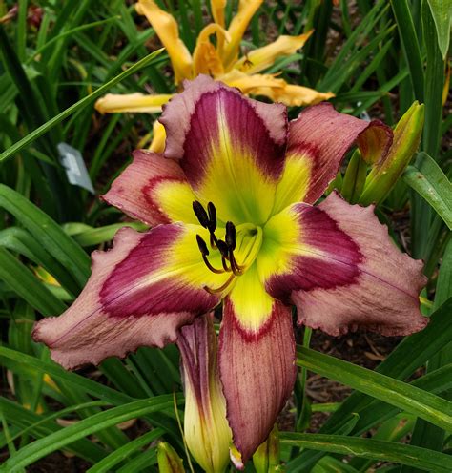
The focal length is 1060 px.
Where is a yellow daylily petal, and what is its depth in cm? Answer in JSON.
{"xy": [274, 89], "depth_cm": 56.4}
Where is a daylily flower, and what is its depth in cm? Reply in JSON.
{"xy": [242, 250], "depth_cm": 40.1}
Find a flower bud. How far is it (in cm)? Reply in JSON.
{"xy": [395, 156], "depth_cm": 38.2}
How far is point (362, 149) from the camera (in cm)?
38.3
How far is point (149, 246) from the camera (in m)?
0.39
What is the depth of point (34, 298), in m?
0.47
